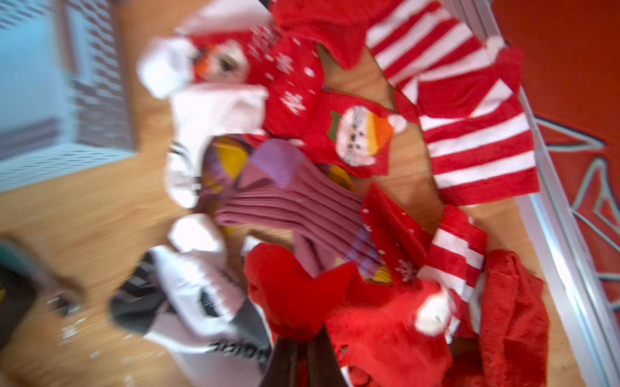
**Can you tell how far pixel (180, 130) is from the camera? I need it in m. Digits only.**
0.214

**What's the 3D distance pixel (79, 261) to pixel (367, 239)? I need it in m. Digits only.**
0.359

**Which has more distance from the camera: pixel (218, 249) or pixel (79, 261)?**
pixel (79, 261)

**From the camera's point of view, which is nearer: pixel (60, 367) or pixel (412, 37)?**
pixel (412, 37)

